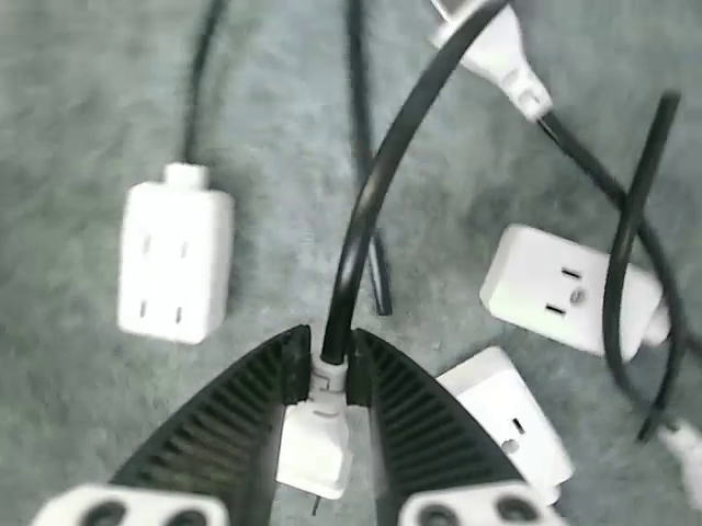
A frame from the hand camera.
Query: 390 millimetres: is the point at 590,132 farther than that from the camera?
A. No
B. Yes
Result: A. No
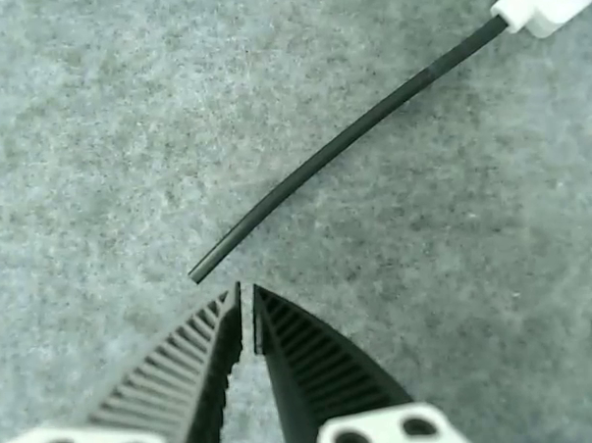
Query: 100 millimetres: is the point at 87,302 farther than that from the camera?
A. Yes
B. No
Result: A. Yes
